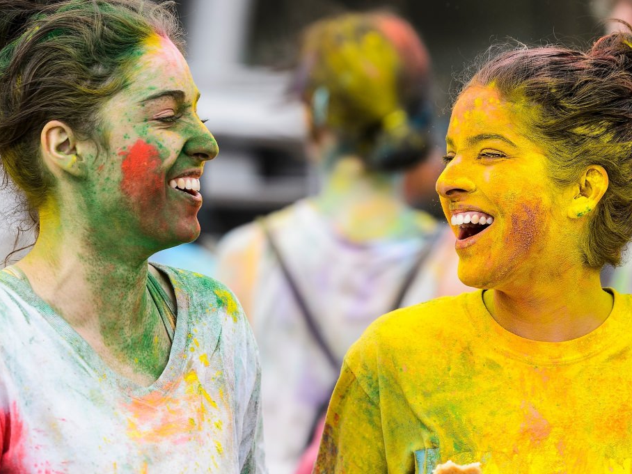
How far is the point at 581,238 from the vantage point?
5174 mm

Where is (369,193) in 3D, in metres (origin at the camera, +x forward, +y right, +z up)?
(11.52, 0.31, 0.25)

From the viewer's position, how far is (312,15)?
1176 centimetres

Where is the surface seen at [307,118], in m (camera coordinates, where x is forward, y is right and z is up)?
(11.82, -0.05, 0.71)

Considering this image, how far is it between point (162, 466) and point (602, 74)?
1.62 metres

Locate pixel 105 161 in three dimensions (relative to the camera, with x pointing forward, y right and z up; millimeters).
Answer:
(4596, -492, 176)

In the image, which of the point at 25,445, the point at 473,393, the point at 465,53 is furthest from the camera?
the point at 465,53

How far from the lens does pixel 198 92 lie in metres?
5.02

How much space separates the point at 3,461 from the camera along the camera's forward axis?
419 centimetres

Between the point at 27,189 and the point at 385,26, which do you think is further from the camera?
the point at 385,26

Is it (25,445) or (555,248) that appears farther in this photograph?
(555,248)

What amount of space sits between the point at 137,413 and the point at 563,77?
1.48m

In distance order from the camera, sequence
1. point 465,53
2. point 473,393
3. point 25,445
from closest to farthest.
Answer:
point 25,445
point 473,393
point 465,53

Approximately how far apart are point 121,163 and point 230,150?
759 centimetres

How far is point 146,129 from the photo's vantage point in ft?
15.2

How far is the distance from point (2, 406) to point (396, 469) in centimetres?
133

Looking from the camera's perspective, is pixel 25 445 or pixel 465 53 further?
pixel 465 53

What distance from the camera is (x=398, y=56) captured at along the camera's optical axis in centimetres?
1142

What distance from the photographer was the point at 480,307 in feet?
17.4

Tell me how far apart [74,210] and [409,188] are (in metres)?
6.85

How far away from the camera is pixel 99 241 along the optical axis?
4.63 metres

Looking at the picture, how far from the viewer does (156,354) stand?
15.7ft

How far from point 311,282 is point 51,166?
6821mm
